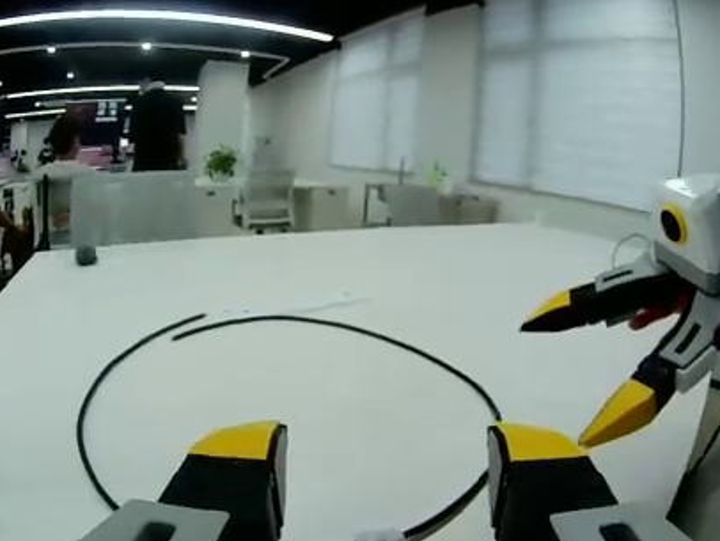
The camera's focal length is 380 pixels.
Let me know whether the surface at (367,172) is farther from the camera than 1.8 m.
Yes.
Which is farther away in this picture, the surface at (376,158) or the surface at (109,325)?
The surface at (376,158).
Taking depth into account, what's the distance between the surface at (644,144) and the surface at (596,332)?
1.84 m.
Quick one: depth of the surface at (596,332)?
0.57 m.
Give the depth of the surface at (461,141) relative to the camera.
2.88 m.
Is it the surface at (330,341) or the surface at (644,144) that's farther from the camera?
The surface at (644,144).
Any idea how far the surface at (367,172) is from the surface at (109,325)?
3.75 m.
